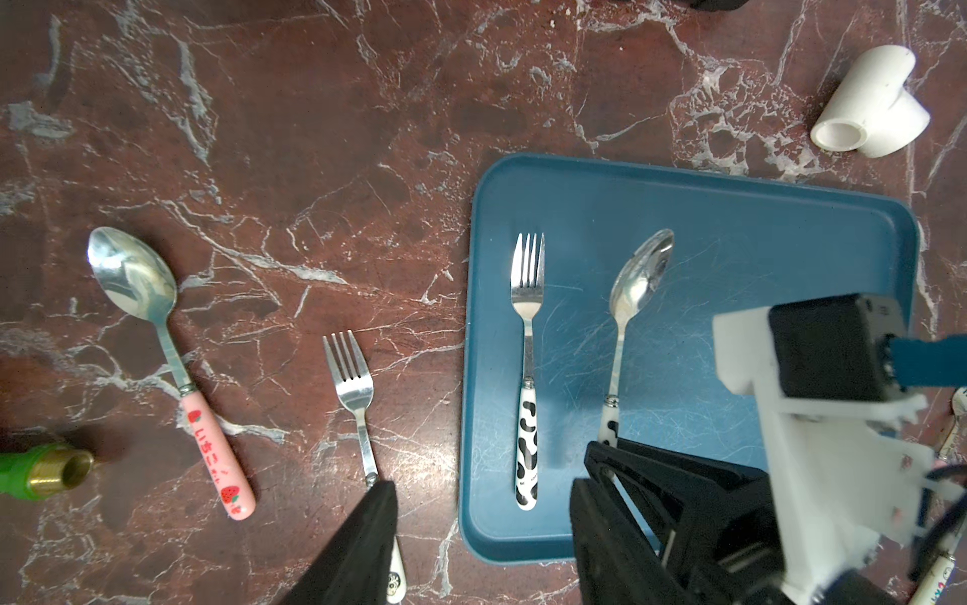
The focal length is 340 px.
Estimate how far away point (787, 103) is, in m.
0.272
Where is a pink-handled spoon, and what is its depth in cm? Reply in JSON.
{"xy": [132, 274], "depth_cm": 18.8}
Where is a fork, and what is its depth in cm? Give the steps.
Position in the image: (529, 255)
Edges: (527, 235), (527, 509)
Size in pixels = 509 - 235 = 274 px
True size ≈ 17.8 cm
Distance = focal length · true size / size in pixels = 340 · 17.8 / 274 = 22.1 cm
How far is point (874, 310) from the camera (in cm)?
10.3
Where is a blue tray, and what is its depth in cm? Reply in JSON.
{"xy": [770, 242], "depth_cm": 27.0}
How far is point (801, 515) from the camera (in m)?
0.110
